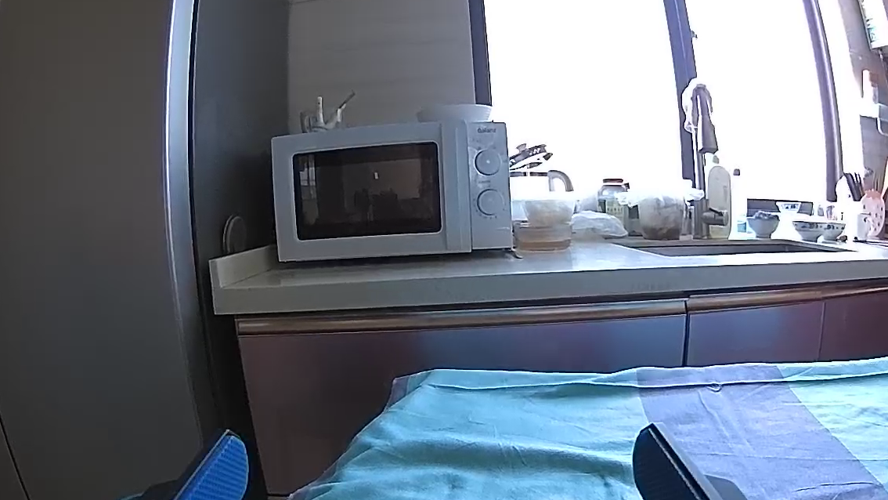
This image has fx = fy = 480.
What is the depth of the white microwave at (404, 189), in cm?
91.5
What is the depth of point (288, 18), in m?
1.135
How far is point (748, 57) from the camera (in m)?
1.281
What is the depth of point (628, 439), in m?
0.352
